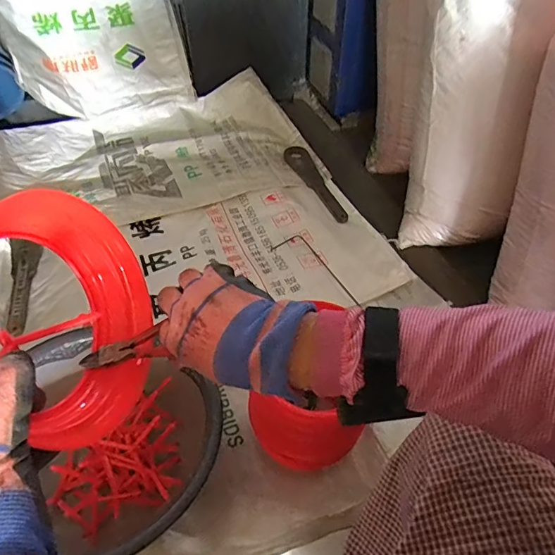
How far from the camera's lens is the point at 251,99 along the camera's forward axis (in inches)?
56.32

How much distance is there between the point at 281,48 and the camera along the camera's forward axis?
4.895 ft

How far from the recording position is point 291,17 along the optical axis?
142.1cm

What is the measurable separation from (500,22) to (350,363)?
78.6cm

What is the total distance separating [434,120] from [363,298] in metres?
0.406

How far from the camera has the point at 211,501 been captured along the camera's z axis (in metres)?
0.694

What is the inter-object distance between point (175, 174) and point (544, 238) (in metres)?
0.908

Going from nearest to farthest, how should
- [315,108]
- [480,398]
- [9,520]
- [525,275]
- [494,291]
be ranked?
[9,520]
[480,398]
[525,275]
[494,291]
[315,108]

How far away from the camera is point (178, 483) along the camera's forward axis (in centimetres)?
68.7

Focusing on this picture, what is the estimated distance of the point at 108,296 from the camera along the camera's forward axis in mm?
419

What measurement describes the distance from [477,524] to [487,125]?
733mm

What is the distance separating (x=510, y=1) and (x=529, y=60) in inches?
4.17

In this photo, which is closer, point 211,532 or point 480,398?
point 480,398

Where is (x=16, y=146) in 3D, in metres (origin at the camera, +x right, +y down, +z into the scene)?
(-0.744, -0.373, 1.279)

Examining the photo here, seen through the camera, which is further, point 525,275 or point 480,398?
point 525,275

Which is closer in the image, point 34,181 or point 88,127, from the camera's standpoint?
point 34,181

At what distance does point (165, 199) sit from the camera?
3.823ft

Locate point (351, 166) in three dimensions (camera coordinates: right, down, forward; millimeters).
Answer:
(202, -305, 1232)

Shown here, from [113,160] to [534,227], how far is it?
42.10 inches

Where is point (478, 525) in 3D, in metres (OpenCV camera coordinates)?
(0.182, 0.225, 0.406)

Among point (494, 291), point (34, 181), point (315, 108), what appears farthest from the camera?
point (315, 108)

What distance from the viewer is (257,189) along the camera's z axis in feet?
3.929

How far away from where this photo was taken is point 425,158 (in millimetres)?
1011
